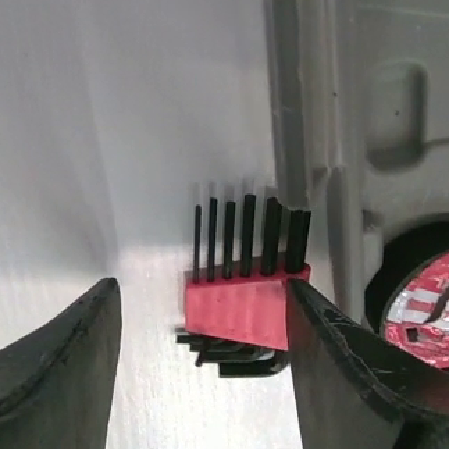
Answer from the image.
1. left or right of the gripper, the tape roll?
Right!
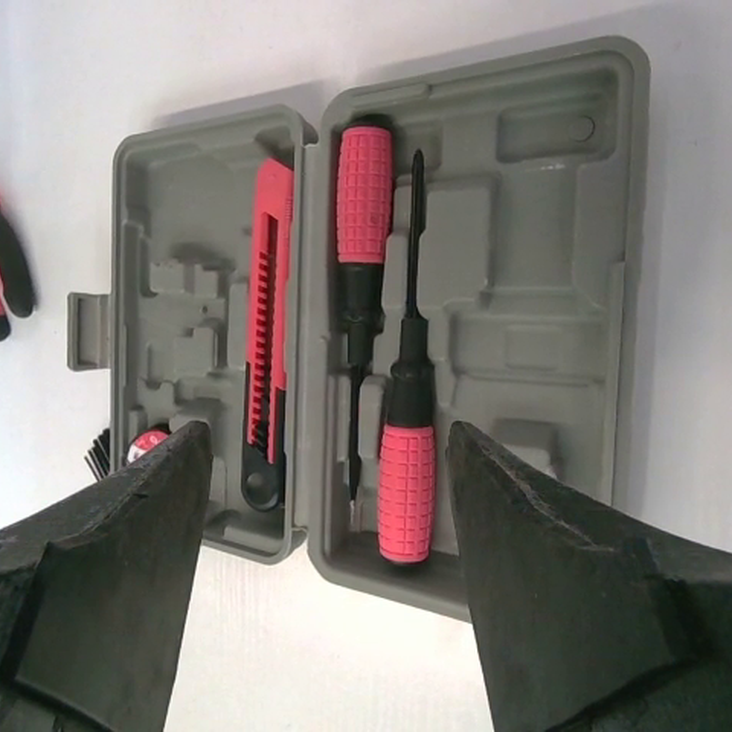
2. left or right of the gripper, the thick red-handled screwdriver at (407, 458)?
Right!
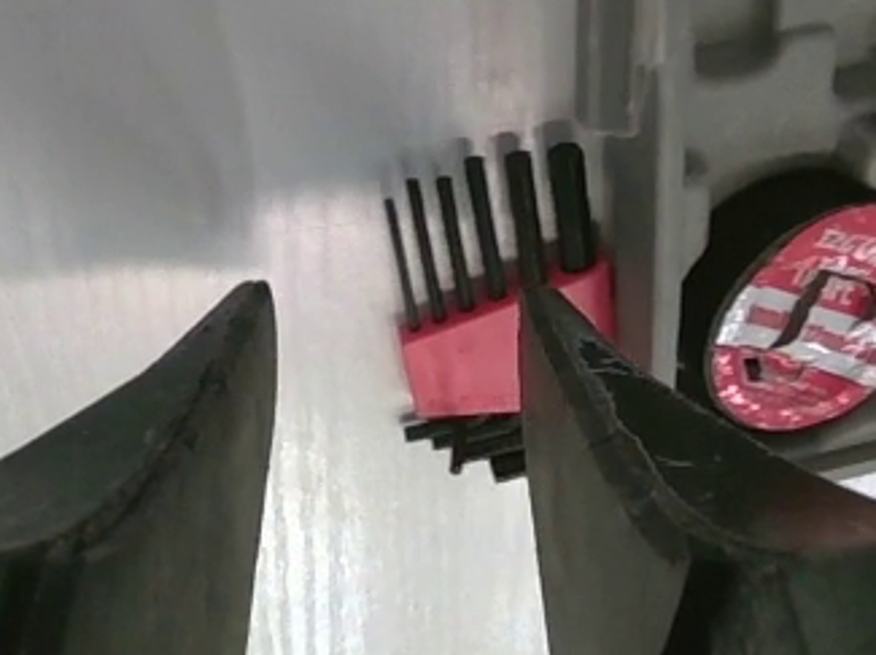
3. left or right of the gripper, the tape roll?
Right!
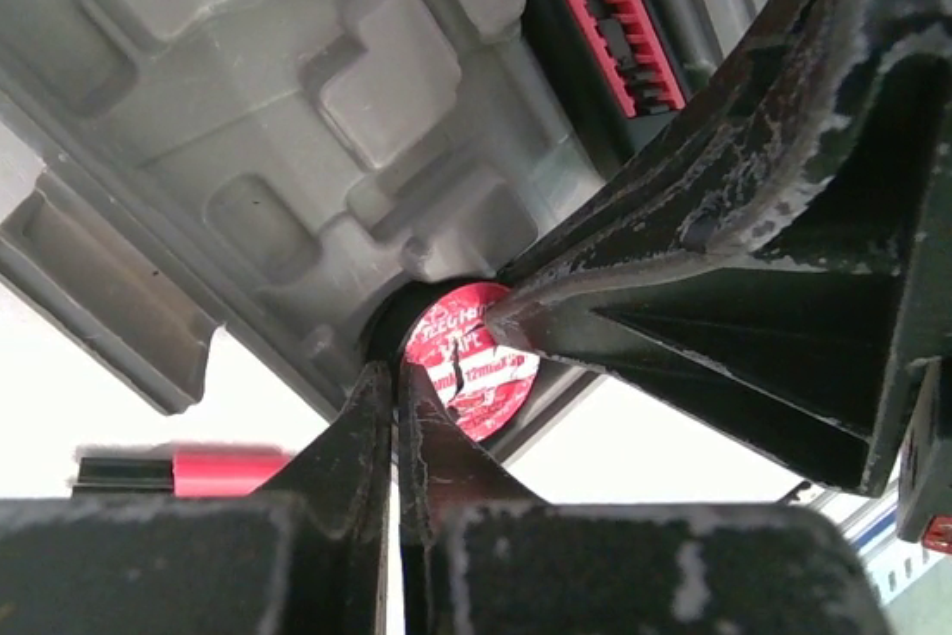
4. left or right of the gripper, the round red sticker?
Right!
